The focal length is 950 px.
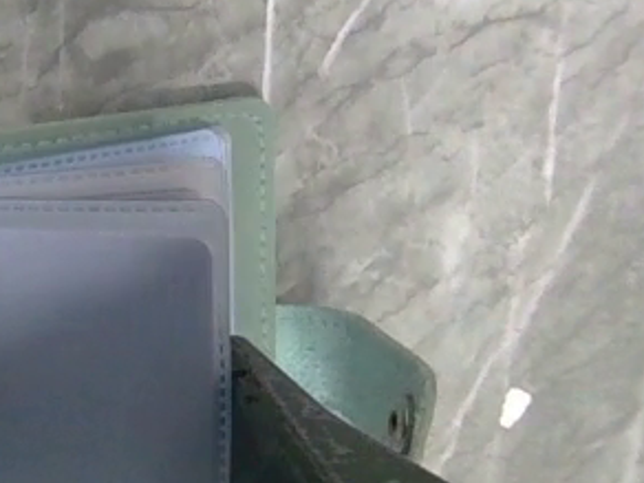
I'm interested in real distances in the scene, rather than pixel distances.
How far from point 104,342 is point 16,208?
22 millimetres

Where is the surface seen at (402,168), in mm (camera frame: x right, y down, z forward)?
(15, -15, 204)

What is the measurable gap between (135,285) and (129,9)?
5.6 centimetres

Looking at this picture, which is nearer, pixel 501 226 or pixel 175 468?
pixel 175 468

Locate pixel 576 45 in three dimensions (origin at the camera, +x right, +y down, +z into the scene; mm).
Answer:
(53, -43, 226)

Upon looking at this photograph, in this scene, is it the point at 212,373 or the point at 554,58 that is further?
the point at 554,58

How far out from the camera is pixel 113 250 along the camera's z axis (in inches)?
4.91

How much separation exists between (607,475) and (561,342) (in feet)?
0.15

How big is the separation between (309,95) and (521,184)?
0.205 feet

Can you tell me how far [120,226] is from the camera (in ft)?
0.41

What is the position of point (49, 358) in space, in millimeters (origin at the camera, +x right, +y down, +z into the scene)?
(-38, 16, 128)

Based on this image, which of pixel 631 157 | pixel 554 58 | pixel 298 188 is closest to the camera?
pixel 298 188

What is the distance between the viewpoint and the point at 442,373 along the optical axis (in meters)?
0.23

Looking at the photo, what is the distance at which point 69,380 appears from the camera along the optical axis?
0.424 feet

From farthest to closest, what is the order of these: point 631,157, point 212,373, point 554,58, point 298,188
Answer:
point 631,157
point 554,58
point 298,188
point 212,373

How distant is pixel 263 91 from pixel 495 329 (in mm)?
87

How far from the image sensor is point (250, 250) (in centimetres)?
17.8

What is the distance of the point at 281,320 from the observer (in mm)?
193

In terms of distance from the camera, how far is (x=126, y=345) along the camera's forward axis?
128mm

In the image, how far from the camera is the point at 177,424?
131 mm

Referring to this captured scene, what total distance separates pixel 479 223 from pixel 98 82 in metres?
0.10

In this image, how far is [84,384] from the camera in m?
0.13

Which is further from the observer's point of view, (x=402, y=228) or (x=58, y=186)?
(x=402, y=228)
